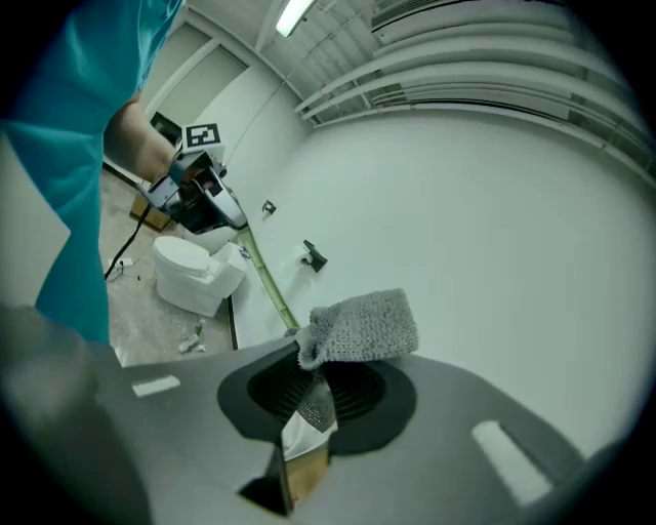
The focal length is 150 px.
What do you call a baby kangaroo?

A joey

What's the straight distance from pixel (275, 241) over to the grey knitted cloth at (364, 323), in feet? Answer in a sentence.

Between pixel (275, 241) and the grey knitted cloth at (364, 323), the distance is 4.5 ft.

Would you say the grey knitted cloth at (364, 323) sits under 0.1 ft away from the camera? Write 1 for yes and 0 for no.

0

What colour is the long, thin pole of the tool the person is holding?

Green

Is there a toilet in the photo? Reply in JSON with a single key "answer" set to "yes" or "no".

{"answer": "yes"}

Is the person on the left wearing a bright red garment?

No, the garment is teal blue.

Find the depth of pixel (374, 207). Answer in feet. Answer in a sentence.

Relative to the camera, pixel (374, 207) sits at a depth of 2.6 ft.

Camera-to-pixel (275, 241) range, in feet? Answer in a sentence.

Seen from the camera, pixel (275, 241) lies at a depth of 4.4 ft.

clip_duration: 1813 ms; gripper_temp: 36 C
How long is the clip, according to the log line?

1813 ms

